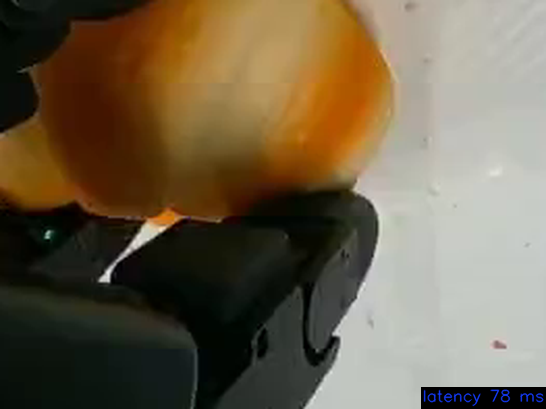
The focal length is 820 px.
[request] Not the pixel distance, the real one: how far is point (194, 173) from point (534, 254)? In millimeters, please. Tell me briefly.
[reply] Best guess: 121 mm.
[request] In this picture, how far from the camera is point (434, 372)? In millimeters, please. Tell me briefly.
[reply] Maybe 280 mm.
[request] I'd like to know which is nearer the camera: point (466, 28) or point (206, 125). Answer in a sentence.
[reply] That would be point (206, 125).
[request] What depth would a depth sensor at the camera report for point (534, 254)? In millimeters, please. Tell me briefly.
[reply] Around 226 mm.
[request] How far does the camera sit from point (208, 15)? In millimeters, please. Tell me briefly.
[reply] Maybe 136 mm.
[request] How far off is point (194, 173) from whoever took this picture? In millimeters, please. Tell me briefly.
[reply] 140 mm from the camera.
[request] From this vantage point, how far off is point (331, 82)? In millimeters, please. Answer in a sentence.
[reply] The camera is 153 mm from point (331, 82).
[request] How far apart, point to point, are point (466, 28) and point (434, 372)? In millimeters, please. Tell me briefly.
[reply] Around 144 mm, point to point.
